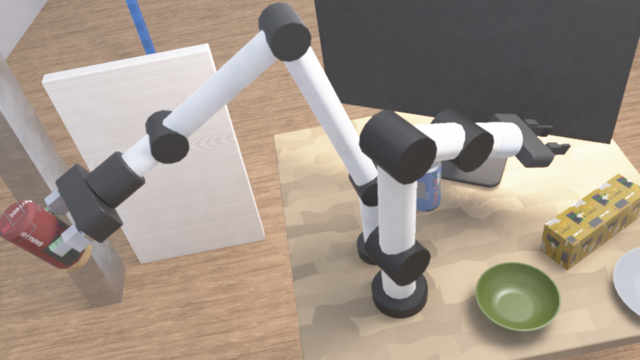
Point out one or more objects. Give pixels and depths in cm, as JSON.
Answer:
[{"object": "jar", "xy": [39, 234], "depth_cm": 87.4}, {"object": "bowl", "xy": [518, 296], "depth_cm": 110.5}, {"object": "monitor", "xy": [484, 62], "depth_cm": 118.9}, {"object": "box", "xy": [591, 221], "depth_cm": 111.5}]

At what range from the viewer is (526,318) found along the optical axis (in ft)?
3.518

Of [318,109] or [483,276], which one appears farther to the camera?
[483,276]

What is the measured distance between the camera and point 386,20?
3.971ft

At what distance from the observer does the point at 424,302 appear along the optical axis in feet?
3.637

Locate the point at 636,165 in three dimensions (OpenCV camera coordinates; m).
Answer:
(1.279, -0.059, 2.451)

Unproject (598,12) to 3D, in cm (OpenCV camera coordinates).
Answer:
(47.5, -28.6, 103.4)

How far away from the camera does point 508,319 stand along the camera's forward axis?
3.527ft

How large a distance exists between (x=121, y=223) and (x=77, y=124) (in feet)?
3.751

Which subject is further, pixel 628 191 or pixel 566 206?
pixel 566 206

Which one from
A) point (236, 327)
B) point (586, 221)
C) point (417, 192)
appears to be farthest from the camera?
point (236, 327)

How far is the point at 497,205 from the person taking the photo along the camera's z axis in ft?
4.172

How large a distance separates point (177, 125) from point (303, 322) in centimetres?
45.3

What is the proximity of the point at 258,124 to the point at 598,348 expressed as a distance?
2147mm

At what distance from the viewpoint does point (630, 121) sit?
2638mm

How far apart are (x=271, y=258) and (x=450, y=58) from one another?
134.5cm

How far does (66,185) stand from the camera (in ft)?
3.026

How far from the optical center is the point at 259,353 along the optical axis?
2.065 meters
